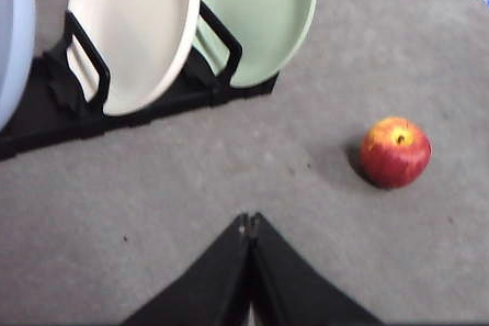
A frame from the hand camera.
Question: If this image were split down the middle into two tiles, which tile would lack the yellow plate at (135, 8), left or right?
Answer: right

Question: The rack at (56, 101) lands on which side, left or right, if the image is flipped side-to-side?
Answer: right

